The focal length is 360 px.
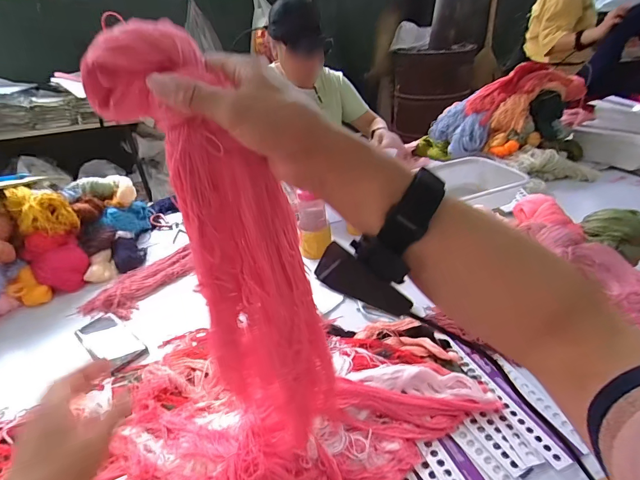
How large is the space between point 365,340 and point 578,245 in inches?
17.06

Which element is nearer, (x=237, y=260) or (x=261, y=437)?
(x=237, y=260)

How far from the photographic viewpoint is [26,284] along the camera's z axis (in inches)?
32.23

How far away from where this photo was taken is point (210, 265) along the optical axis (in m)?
0.319

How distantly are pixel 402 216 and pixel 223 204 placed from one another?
0.490ft

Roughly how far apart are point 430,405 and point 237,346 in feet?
0.995

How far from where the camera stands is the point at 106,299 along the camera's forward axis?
0.777 meters

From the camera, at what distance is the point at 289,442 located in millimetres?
453

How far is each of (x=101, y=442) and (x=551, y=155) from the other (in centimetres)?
142.2

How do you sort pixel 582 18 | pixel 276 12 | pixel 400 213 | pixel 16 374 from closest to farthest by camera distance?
pixel 400 213, pixel 16 374, pixel 276 12, pixel 582 18

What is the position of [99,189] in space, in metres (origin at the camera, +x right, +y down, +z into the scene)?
(-0.614, -0.141, 0.991)

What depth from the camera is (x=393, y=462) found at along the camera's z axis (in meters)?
0.466

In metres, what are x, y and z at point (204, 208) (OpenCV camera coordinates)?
(-0.095, -0.026, 0.293)

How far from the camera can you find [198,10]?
2407 millimetres

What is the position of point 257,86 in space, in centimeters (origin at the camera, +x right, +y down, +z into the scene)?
(-4.2, -10.3, 23.8)

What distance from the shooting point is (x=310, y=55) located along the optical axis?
1191 millimetres

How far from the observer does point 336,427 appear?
48.7cm

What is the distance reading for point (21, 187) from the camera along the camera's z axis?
2.726 ft

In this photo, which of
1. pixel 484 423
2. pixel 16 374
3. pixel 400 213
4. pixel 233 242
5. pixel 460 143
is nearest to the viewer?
pixel 400 213

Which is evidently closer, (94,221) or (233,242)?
(233,242)

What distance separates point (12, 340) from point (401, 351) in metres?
0.779

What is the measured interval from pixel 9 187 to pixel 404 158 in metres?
1.222

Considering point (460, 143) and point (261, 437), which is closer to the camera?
point (261, 437)
